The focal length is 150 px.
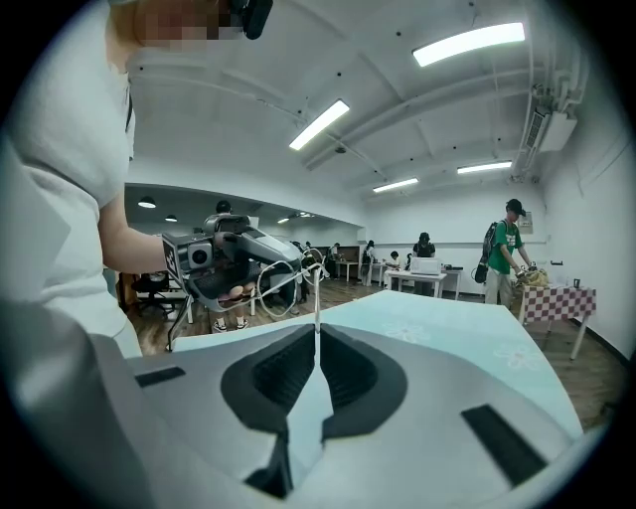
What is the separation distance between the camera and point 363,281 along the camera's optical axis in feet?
17.196

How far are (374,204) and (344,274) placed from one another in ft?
10.095

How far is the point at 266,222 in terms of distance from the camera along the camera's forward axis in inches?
224.78

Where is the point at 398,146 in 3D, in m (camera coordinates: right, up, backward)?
(1.932, 2.494, -2.831)

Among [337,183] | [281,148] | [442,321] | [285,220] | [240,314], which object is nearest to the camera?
[442,321]

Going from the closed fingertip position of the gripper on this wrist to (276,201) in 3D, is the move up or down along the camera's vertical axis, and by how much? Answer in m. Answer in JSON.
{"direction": "up", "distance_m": 1.348}

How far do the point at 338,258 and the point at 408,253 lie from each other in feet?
8.671

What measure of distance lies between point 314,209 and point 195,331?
3947 mm

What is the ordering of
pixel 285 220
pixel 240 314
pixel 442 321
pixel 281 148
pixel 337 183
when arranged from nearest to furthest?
pixel 442 321 → pixel 240 314 → pixel 281 148 → pixel 337 183 → pixel 285 220

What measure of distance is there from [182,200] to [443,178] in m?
7.619

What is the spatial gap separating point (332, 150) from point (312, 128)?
1500 mm

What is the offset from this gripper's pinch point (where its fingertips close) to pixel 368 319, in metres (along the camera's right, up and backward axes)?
(0.210, -0.210, -0.440)

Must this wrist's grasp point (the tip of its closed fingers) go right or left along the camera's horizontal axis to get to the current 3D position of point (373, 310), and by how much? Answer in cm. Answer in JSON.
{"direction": "right", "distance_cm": 26.9}

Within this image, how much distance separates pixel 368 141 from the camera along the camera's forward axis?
9.461ft

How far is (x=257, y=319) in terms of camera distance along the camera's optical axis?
6.639 ft

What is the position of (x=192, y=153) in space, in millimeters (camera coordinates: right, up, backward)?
(-2569, 2055, -2228)

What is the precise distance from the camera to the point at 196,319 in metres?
1.772

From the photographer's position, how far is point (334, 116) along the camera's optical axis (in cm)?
162.5

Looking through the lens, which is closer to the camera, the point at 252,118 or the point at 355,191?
the point at 252,118

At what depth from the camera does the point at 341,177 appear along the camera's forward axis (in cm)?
457.7

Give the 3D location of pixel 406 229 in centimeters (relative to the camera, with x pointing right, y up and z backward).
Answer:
(290.1, 76.2, -437.4)

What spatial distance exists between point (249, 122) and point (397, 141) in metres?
3.268

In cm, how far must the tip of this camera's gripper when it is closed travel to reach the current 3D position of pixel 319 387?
25.9

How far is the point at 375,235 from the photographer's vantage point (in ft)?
17.545

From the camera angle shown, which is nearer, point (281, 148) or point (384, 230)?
point (281, 148)

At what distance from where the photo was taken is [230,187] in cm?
286.6
